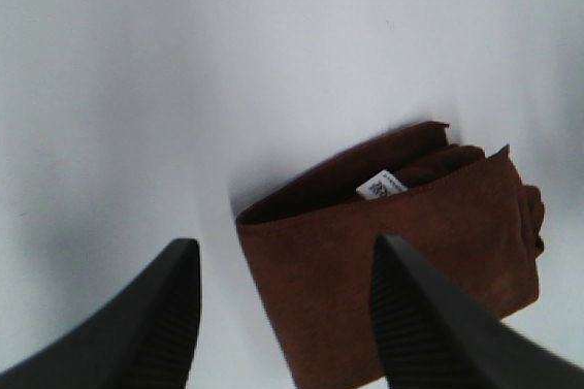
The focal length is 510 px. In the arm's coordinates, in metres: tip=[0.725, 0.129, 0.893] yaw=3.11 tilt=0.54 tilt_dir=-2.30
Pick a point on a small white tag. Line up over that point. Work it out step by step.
Small white tag: pixel (377, 186)
Spot straight below the gripper: (167, 209)
Offset right in the picture ≈ 0.122 m
Offset up in the picture ≈ 0.012 m
Picture right, in the arm's axes = (cos(yaw), sin(yaw)) = (cos(3.11), sin(3.11)) = (-1.000, 0.032)
Picture up, in the arm's axes = (-sin(yaw), cos(yaw)) = (-0.032, -1.000)
Move = offset right × picture right + offset up × picture up = 0.122 × (-1.000, 0.032) + 0.012 × (-0.032, -1.000) = (-0.122, -0.008) m
Goal = tip + move = (0.725, 0.129) + (-0.122, -0.008) = (0.603, 0.121) m
Distance to move = √((-0.122)² + (-0.008)²) = 0.122 m
Lined up before the move (within 0.02 m)? 0.122 ≥ 0.02, so no
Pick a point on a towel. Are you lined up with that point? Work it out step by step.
Towel: pixel (326, 270)
Spot straight below the gripper: (167, 209)
Offset right in the picture ≈ 0.070 m
Offset up in the picture ≈ -0.028 m
Picture right, in the arm's axes = (cos(yaw), sin(yaw)) = (cos(3.11), sin(3.11)) = (-1.000, 0.032)
Picture up, in the arm's axes = (-sin(yaw), cos(yaw)) = (-0.032, -1.000)
Move = offset right × picture right + offset up × picture up = 0.070 × (-1.000, 0.032) + (-0.028) × (-0.032, -1.000) = (-0.069, 0.030) m
Goal = tip + move = (0.725, 0.129) + (-0.069, 0.030) = (0.656, 0.159) m
Distance to move = √((-0.069)² + 0.030²) = 0.075 m
Lined up (within 0.02 m)? 0.075 ≥ 0.02, so no
